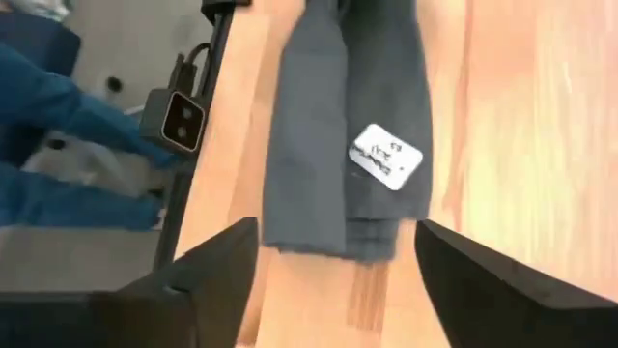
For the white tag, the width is 1.4 inches.
